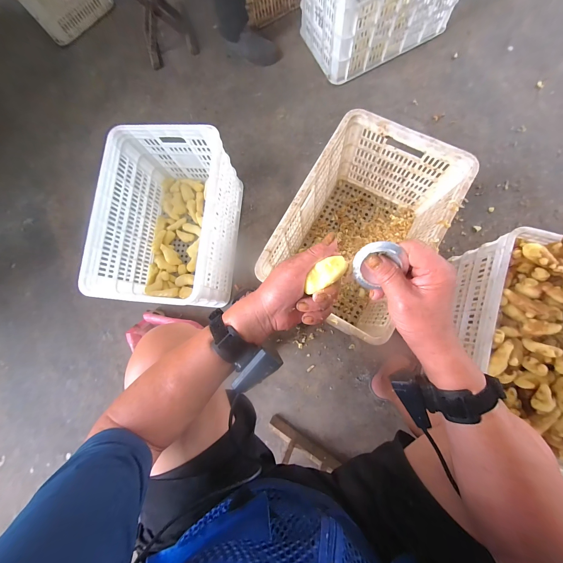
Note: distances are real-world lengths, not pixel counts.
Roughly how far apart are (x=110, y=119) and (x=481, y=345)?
1.51 metres

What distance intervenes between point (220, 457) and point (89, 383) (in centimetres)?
72.6

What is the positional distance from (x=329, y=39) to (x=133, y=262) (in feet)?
3.32

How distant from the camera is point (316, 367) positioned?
0.82m

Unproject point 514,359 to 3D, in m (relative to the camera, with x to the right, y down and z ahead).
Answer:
(0.494, 0.165, 0.515)

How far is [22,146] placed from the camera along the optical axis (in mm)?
967

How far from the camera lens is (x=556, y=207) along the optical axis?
0.81m

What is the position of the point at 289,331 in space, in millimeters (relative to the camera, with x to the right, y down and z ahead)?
(27, 176, 846)

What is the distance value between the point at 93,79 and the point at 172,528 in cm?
152.7

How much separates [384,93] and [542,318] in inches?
35.60

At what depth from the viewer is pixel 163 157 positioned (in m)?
0.80

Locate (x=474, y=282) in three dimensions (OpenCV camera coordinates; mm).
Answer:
(521, 2, 654)

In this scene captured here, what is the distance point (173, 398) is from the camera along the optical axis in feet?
0.98

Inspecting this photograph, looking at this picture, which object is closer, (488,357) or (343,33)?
(488,357)

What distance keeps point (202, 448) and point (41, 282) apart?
95.5 cm

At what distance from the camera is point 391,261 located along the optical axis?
0.28 m

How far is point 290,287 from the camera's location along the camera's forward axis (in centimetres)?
29.5

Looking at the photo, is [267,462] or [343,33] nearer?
[267,462]

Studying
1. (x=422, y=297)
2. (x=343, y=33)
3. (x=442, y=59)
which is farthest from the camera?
(x=442, y=59)

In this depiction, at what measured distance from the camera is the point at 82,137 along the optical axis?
0.99m

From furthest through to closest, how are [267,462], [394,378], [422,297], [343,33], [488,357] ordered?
[343,33]
[488,357]
[267,462]
[394,378]
[422,297]

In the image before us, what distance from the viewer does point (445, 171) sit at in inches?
24.87
